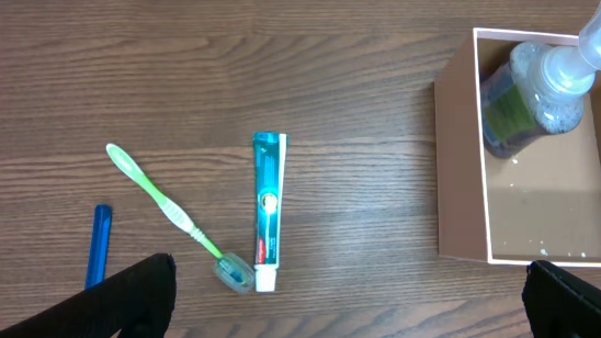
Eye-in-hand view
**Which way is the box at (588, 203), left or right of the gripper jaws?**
Right, no doubt.

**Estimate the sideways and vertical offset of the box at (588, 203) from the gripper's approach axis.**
Shift 24.8 centimeters right and 14.5 centimeters down.

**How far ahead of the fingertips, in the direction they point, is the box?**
The box: 23.7 centimeters.

